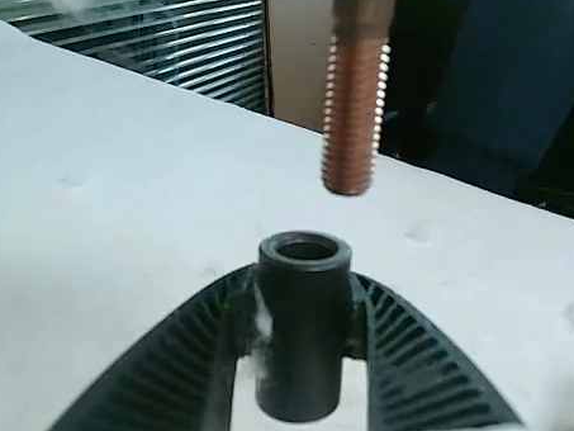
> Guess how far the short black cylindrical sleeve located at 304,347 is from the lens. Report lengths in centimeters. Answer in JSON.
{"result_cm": 12.3}
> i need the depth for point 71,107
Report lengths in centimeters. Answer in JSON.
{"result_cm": 53.6}
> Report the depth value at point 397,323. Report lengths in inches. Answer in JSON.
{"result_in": 4.5}
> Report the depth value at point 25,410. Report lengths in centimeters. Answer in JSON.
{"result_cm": 26.0}
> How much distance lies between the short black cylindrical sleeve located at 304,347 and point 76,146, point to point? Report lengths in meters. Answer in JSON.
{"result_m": 0.398}
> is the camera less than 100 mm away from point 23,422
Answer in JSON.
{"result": false}
